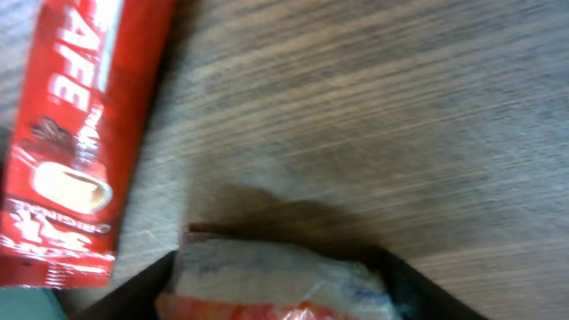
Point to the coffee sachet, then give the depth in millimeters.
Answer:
[72,160], 71 millimeters

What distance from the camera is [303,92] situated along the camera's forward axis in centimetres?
7.3

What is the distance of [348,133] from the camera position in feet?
0.255

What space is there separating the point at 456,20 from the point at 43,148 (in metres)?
0.101

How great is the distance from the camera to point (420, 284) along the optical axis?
0.228 ft

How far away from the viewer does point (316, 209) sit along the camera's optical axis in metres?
0.091

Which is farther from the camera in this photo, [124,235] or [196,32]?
[124,235]

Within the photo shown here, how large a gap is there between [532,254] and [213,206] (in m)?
0.105

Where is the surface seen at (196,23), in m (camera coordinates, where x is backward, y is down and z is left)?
(-0.067, -0.032, 0.020)

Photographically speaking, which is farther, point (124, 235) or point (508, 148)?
point (124, 235)

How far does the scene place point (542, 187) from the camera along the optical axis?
3.21 inches

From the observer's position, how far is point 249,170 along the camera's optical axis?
0.086 meters

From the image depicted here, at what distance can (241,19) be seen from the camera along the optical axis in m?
0.066

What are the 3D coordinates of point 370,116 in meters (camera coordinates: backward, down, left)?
(-0.075, -0.011, -0.023)

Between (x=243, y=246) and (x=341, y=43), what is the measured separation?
63 millimetres

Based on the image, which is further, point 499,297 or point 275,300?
point 499,297

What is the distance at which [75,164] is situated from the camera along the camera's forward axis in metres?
0.072

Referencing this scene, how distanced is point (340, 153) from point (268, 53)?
1.29 inches
